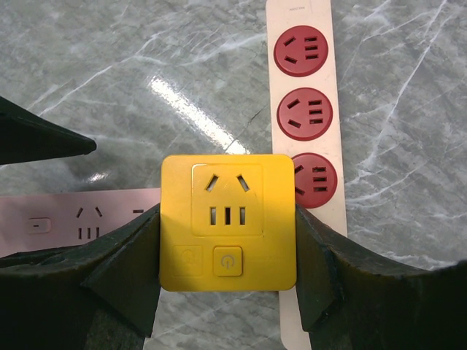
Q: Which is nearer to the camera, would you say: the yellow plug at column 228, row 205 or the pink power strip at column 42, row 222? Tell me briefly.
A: The yellow plug, I think.
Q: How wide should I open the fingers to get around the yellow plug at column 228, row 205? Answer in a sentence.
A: I'd estimate 5.7 cm.
